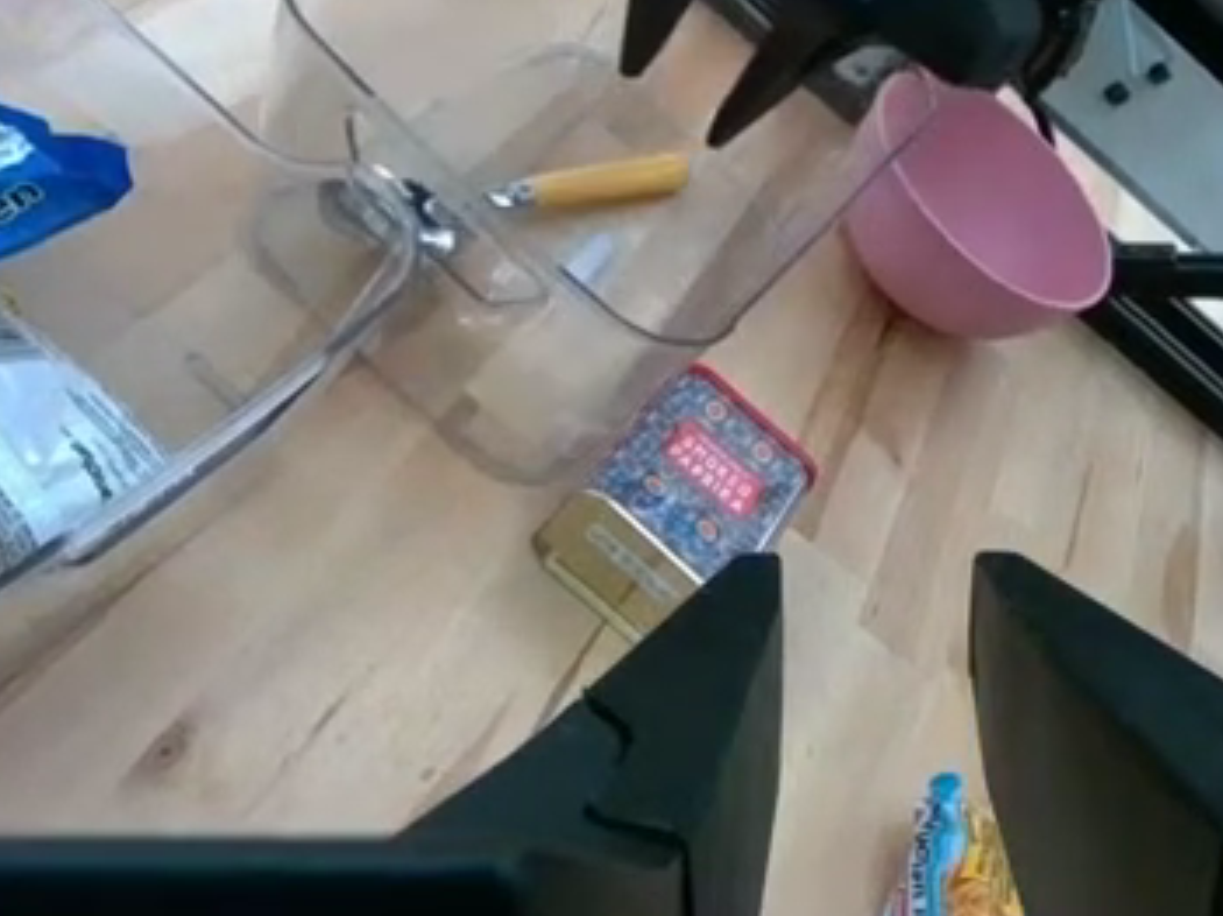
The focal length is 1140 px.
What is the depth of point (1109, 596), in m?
0.552
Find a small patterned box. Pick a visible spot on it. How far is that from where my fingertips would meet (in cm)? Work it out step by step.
Where the fingertips would meet: pixel (887, 596), depth ≈ 11.0 cm
Small patterned box: pixel (690, 498), depth ≈ 37.8 cm
Ahead = object depth − fingertip depth = 37.8 − 11.0 = 26.8 cm
Right of the fingertips ≈ -4.1 cm
Down from the fingertips ≈ 1.4 cm
Distance = √(ahead² + right² + down²) = √(26.8² + (-4.1)² + 1.4²) = 27.1 cm
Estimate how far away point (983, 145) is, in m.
0.608
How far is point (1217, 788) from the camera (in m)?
0.063
